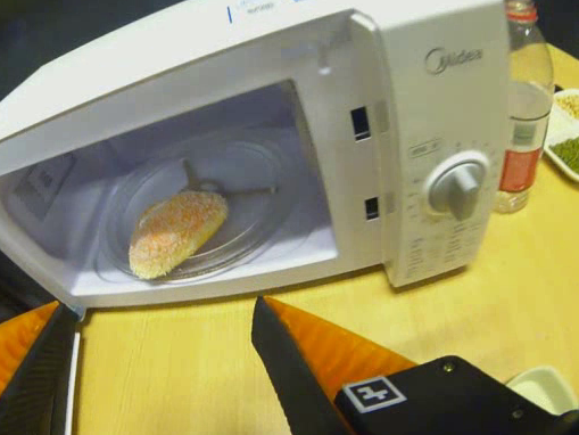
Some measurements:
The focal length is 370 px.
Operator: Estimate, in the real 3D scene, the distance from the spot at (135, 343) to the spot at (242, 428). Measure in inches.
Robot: About 6 in.
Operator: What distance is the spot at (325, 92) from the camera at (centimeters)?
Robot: About 19 cm.
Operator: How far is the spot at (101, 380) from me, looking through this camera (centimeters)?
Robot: About 28 cm.
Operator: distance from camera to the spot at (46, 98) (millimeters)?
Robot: About 212 mm.
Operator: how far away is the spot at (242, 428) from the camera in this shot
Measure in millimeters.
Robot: About 243 mm.
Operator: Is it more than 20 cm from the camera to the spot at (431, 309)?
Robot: Yep.
